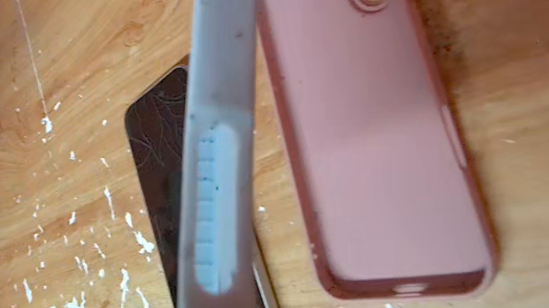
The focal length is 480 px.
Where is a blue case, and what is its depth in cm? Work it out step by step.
Position in the image: (226, 2)
Opposite edges: (184, 122), (253, 123)
Apparent size = sqrt((253 - 184)^2 + (123 - 122)^2) = 69 px
Physical size ≈ 1.0 cm
Depth = focal length * physical size / apparent size = 480 * 1.0 / 69 = 7.0 cm
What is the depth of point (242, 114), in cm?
7.0
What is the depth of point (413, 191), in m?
0.188
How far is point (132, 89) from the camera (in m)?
0.320
